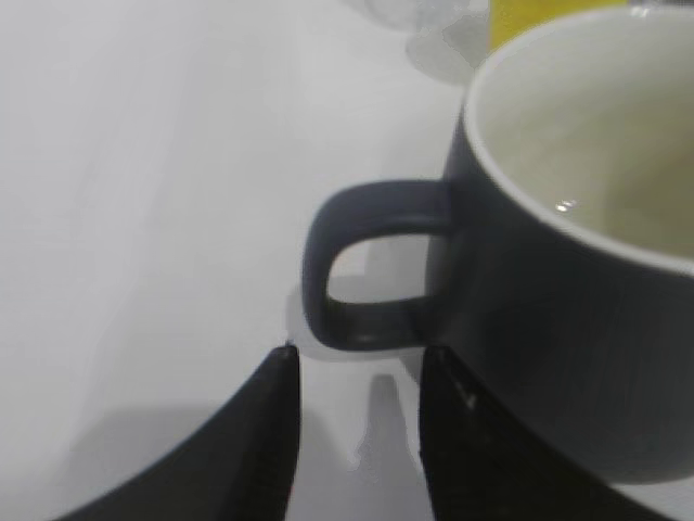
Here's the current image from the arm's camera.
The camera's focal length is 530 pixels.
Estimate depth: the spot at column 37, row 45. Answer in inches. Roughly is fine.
13 in
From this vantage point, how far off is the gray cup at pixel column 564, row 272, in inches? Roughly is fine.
3 in
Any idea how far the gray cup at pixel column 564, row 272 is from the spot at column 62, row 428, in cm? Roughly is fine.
14 cm
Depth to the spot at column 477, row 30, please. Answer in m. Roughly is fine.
0.28 m
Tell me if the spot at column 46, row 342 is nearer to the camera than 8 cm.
no
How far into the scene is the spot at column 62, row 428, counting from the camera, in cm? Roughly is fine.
15 cm
